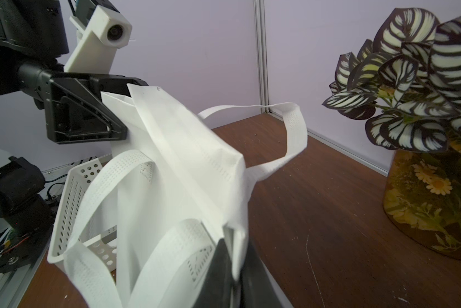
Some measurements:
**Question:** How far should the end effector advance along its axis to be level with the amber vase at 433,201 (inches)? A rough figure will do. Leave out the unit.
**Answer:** 5

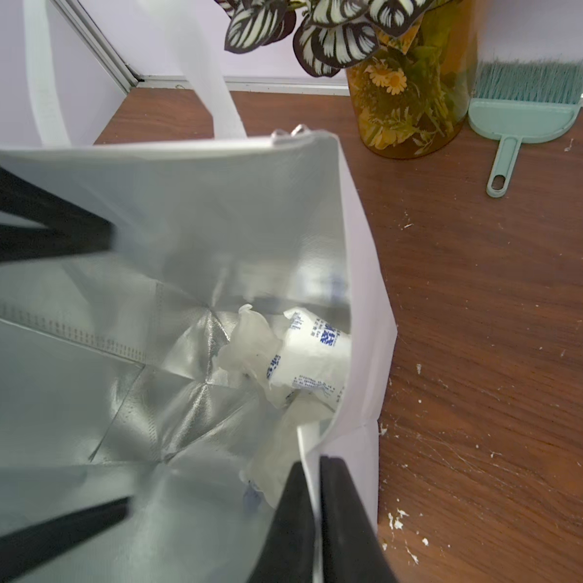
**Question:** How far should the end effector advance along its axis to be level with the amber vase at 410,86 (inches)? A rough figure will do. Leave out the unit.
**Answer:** 14

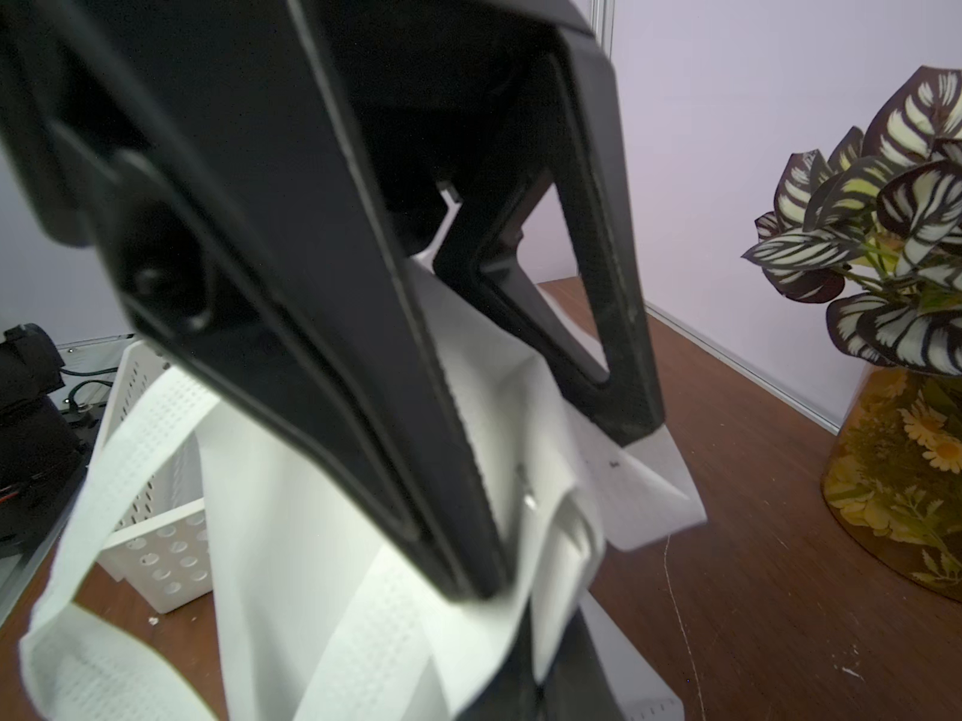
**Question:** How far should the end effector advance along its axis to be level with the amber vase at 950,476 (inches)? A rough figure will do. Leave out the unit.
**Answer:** 6

